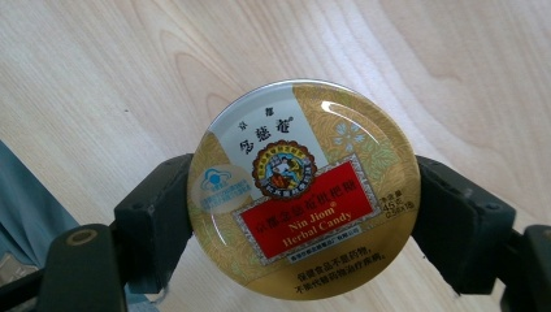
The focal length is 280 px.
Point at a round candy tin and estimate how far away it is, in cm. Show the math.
Location: (302, 189)
Opposite edges: (189, 190), (419, 190)
Span in the image = 419 - 189 = 230 px
True span: about 6.6 cm
Depth = focal length * true span / span in the image = 280 * 6.6 / 230 = 8.0 cm
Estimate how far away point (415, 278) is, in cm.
19.8
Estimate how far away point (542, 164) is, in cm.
17.9
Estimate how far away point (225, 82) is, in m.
0.168
